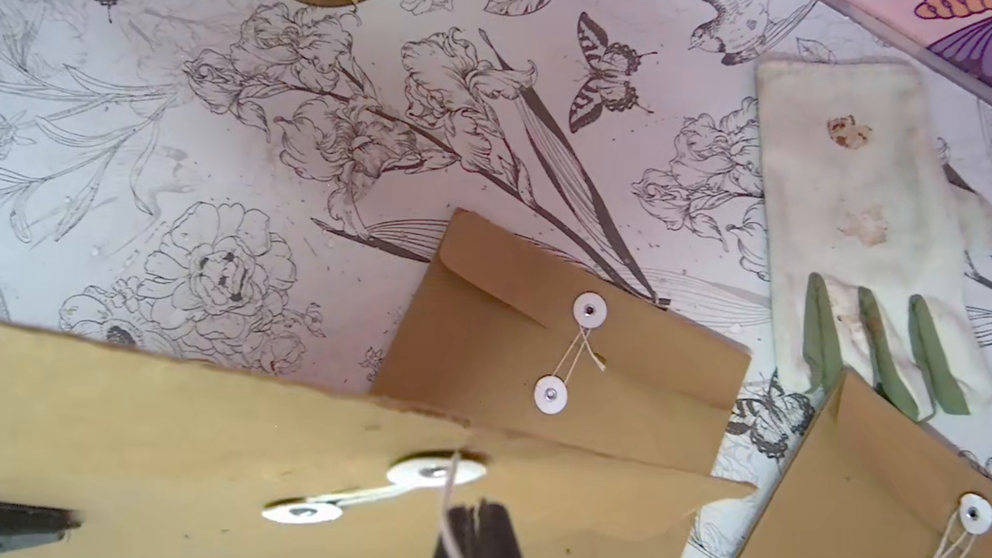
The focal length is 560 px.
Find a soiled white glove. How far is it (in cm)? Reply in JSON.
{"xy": [864, 224], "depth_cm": 43.1}
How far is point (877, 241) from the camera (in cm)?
42.8
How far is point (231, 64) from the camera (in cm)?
45.0
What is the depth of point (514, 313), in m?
0.418
